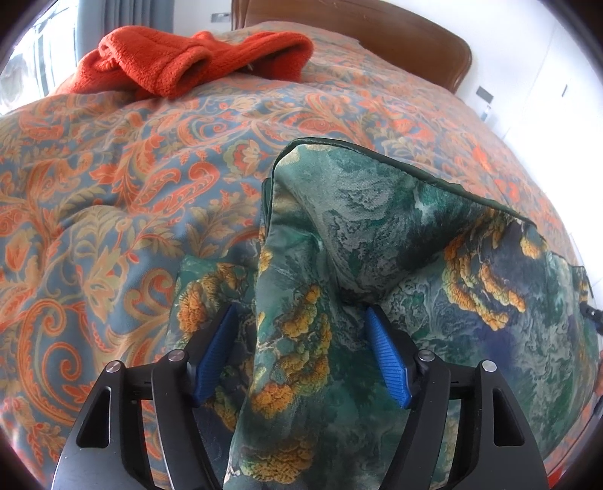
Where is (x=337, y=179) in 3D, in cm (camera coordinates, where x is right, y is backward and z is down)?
(1.5, -9.2, -2.9)

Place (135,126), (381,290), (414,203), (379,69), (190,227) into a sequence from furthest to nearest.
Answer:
(379,69)
(135,126)
(190,227)
(381,290)
(414,203)

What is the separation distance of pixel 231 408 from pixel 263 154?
0.668 feet

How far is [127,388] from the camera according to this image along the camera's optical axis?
0.05 m

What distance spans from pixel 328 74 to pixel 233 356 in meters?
0.65

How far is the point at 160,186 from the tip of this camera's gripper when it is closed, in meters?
0.16

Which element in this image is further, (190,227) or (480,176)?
(480,176)

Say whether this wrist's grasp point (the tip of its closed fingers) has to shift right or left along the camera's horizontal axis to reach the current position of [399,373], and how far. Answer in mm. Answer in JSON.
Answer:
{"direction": "right", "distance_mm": 34}

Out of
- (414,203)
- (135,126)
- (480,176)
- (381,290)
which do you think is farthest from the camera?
(480,176)

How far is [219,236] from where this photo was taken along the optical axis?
16.0 centimetres

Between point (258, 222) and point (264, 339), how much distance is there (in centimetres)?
10.8

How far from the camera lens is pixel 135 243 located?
136 mm

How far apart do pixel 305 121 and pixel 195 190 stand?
0.627ft

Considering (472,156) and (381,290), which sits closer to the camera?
(381,290)

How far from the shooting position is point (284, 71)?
1.299ft

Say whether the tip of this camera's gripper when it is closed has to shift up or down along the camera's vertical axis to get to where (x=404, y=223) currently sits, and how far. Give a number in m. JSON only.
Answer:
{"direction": "up", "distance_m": 0.046}

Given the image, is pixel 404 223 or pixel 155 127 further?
pixel 155 127

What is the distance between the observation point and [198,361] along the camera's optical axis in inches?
2.66

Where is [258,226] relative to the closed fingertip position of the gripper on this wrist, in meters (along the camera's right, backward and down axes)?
(-0.031, -0.040, -0.053)

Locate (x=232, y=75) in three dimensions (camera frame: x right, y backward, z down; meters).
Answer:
(-0.138, -0.358, -0.353)

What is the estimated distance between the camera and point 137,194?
17.4 cm

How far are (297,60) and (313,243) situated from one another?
497mm

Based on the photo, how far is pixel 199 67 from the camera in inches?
11.31

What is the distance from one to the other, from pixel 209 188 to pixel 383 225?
0.14 metres

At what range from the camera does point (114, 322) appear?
0.352 ft

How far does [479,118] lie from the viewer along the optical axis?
2.587 feet

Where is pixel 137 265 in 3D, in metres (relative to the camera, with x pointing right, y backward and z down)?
(-0.110, -0.130, 0.011)
